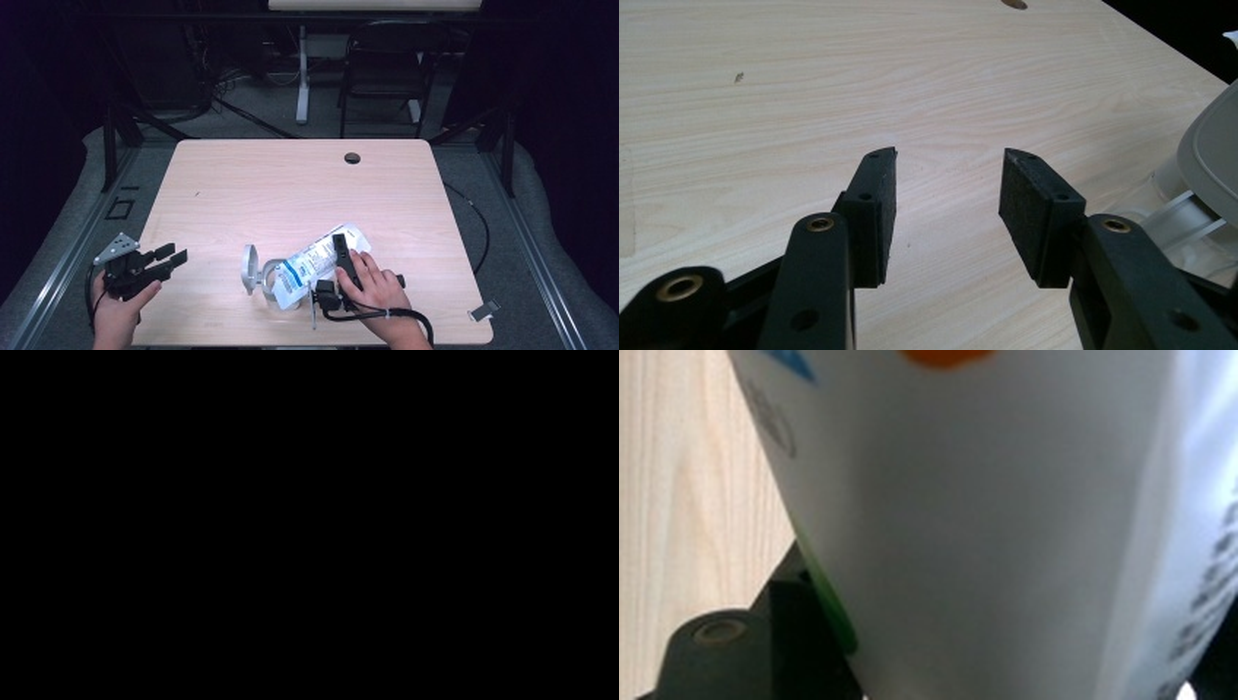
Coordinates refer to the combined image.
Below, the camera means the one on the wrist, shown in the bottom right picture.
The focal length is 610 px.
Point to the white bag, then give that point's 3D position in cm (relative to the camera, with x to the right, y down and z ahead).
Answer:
(1041, 501), at (1.0, -0.2, 5.2)

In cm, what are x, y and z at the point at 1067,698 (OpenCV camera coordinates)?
(1.6, 1.9, 6.8)

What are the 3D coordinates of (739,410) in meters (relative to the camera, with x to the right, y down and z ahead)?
(-0.077, -0.047, 0.248)

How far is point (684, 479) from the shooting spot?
0.224m

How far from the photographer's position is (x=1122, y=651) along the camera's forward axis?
0.064 meters

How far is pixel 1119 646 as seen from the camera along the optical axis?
0.063 meters

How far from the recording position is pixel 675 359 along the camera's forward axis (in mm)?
208

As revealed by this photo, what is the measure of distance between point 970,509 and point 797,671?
0.038 meters

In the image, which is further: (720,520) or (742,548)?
(742,548)

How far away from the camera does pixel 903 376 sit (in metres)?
0.049

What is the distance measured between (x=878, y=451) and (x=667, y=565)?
192 mm

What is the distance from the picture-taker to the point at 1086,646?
0.062 metres

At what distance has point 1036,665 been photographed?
0.212 feet

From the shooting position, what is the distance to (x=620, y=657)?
20.9 centimetres

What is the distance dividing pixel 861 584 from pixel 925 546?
12 mm

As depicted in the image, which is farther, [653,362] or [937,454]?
[653,362]

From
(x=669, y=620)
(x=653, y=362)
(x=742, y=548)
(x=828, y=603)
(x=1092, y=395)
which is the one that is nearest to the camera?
(x=1092, y=395)
